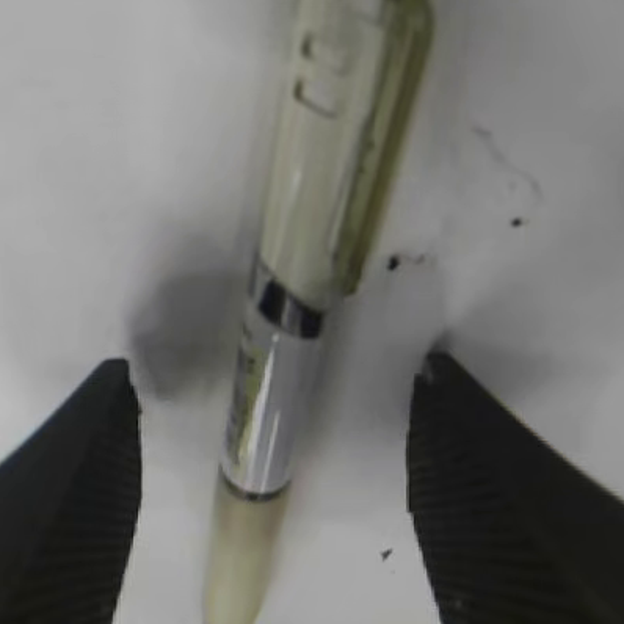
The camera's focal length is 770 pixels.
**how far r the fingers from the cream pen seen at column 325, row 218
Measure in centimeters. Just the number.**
3.5

